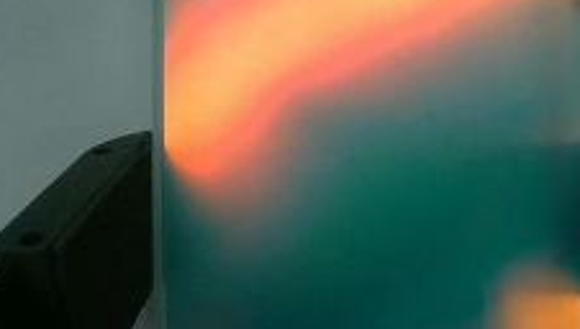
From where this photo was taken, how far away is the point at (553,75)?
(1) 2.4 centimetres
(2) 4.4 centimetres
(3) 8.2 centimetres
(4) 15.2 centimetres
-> 3
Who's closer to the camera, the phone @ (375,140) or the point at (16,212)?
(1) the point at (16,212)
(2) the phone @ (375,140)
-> 2
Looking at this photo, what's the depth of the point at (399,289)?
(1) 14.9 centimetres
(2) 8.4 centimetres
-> 2
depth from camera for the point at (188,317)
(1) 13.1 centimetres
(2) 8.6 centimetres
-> 2
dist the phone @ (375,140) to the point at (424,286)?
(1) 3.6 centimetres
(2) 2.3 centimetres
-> 2
